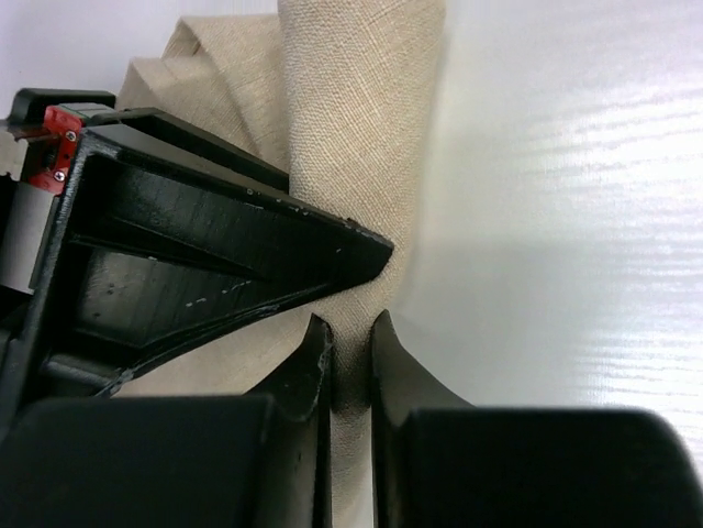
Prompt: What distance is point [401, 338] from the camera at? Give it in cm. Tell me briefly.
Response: I'd say 15.6 centimetres.

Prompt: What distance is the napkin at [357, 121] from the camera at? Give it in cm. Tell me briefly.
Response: I'd say 12.5 centimetres.

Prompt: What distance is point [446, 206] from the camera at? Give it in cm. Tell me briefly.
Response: I'd say 14.5 centimetres.

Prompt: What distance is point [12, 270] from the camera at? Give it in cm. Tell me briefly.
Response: I'd say 11.0 centimetres.

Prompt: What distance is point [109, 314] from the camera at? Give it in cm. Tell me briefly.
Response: I'd say 10.9 centimetres.

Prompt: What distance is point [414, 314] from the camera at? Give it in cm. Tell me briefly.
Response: I'd say 15.3 centimetres.

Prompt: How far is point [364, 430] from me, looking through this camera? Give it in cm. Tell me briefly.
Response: The depth is 13.3 centimetres.

